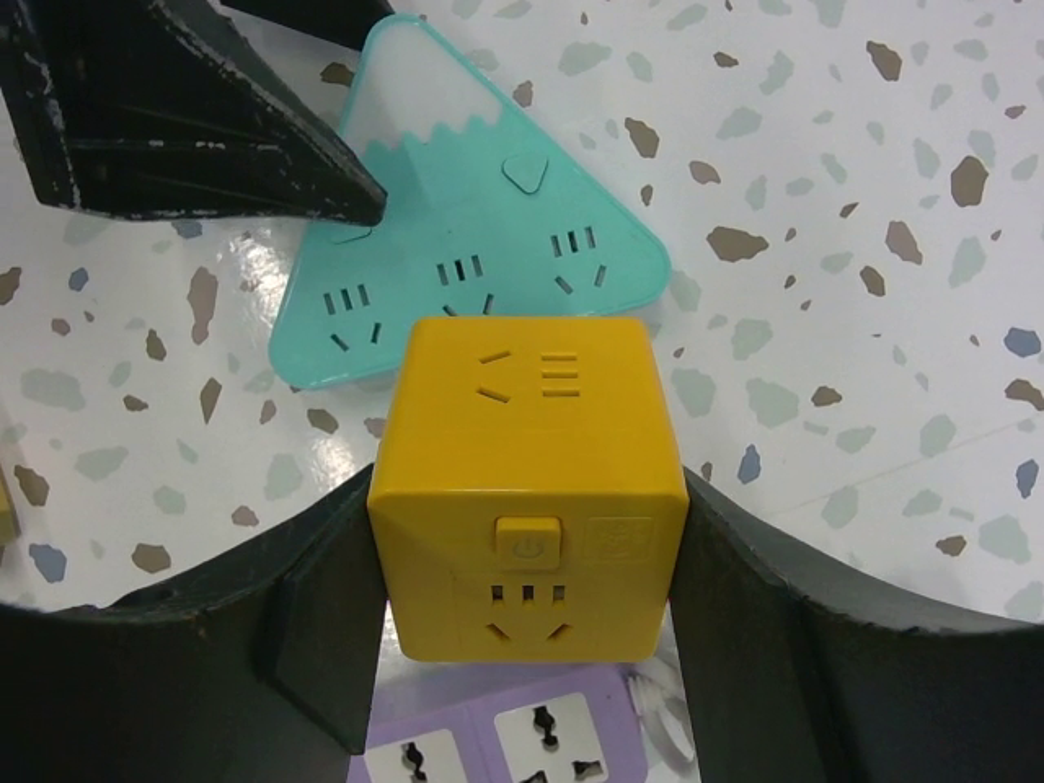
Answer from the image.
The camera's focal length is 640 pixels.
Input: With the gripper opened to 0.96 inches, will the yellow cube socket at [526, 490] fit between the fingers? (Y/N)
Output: N
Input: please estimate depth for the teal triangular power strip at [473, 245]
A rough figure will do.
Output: ~9 inches
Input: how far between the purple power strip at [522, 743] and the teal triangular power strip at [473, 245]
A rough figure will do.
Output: ~7 inches
